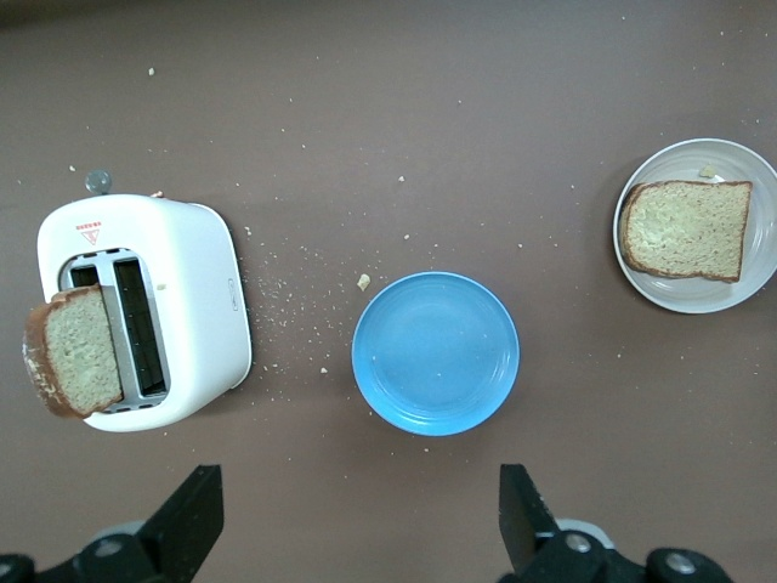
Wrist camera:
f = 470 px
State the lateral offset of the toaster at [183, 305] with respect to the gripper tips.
Left by 0.183 m
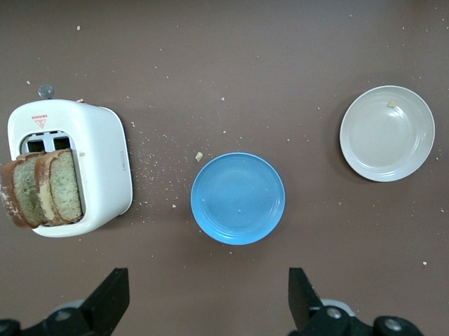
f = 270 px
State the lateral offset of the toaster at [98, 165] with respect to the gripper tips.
Left by 0.200 m
